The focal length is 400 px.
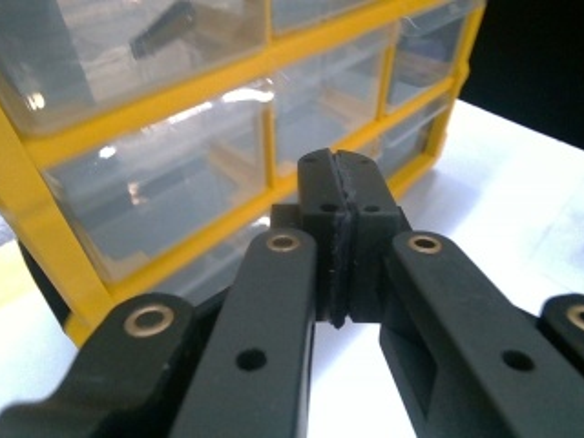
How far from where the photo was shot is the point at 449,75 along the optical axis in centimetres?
38.5

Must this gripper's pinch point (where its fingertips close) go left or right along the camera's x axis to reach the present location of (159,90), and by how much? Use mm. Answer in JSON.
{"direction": "left", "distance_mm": 64}

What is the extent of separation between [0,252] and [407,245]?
0.442 metres

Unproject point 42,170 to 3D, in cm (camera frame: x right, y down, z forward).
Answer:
(-9.2, -1.8, 14.9)

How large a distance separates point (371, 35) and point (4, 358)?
1.173 ft

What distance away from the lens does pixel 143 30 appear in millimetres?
151

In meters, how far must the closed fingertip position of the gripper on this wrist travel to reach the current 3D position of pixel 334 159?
0.024

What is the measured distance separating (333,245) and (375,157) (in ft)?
0.849

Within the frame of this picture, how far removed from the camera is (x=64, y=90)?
0.463 ft

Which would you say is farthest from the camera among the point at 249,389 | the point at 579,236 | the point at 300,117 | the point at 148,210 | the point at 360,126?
the point at 579,236

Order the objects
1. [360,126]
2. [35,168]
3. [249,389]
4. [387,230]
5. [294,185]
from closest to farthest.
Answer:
[249,389] < [387,230] < [35,168] < [294,185] < [360,126]

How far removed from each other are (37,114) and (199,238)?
4.55 inches

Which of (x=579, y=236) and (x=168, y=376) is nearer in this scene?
(x=168, y=376)

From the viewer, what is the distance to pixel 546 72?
3.224 ft

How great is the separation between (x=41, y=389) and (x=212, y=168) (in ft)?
0.717

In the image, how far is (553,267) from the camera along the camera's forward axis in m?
0.374

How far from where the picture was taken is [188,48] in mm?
169

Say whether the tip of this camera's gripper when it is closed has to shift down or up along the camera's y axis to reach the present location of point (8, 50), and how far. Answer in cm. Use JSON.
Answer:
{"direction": "up", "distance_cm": 4.7}

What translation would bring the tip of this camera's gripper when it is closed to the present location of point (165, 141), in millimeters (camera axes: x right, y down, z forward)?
(-66, -31, 76)

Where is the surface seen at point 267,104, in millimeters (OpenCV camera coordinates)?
(-14, -64, 222)

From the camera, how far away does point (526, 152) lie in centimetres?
50.4

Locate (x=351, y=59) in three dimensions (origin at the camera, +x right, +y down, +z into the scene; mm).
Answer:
(38, -103, 253)

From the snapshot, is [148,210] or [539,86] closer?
[148,210]

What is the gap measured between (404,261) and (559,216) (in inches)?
17.37

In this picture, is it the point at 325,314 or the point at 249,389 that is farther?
the point at 325,314

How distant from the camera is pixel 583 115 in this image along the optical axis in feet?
3.149

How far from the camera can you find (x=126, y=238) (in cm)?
20.0
